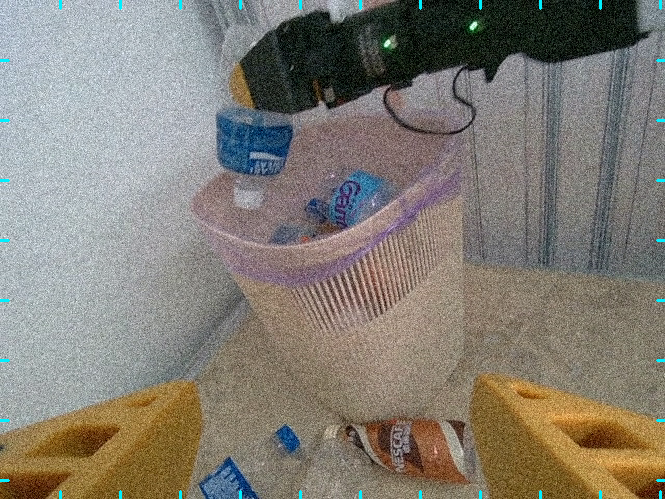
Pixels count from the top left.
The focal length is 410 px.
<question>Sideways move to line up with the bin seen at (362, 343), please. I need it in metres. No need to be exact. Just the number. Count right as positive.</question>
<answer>0.03</answer>
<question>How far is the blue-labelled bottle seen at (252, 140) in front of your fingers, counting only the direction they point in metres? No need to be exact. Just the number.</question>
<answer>0.29</answer>
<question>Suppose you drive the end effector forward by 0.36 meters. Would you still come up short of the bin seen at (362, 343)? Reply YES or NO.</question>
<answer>NO</answer>
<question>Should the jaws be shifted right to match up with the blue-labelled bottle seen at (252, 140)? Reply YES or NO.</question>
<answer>NO</answer>
